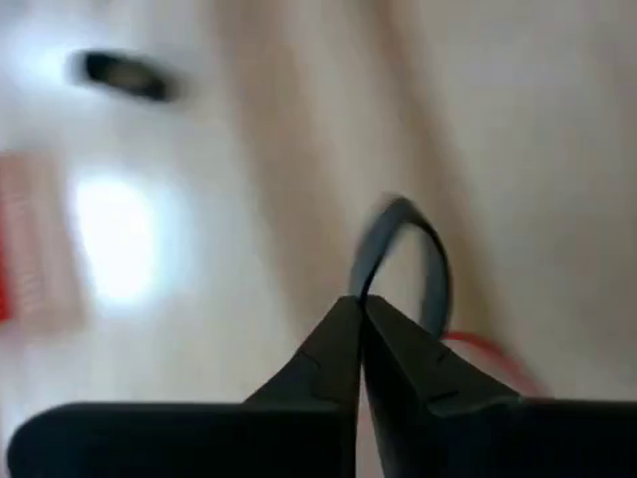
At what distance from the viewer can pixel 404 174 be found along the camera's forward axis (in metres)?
0.159

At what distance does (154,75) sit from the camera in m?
0.217

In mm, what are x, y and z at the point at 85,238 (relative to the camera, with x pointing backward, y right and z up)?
(-260, -141, 0)

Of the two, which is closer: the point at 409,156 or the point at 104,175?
the point at 409,156

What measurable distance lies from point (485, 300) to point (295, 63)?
12.2 cm

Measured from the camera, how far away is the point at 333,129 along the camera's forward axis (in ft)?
0.568

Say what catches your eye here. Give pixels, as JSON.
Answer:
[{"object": "black rubber band", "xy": [409, 255]}]

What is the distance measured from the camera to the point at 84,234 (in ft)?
0.855

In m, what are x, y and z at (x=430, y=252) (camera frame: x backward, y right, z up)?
(-0.154, 0.040, -0.005)

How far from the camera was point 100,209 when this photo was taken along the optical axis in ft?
0.827

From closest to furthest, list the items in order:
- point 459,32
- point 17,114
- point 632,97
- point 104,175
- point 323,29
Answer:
1. point 632,97
2. point 459,32
3. point 323,29
4. point 104,175
5. point 17,114

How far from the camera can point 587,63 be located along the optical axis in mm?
129

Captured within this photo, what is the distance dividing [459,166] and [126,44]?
196mm

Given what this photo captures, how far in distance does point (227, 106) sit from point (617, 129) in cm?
15.4

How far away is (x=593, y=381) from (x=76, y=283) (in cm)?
27.1

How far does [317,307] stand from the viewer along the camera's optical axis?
0.178m

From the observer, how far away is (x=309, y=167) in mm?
179

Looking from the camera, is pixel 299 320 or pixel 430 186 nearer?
pixel 430 186
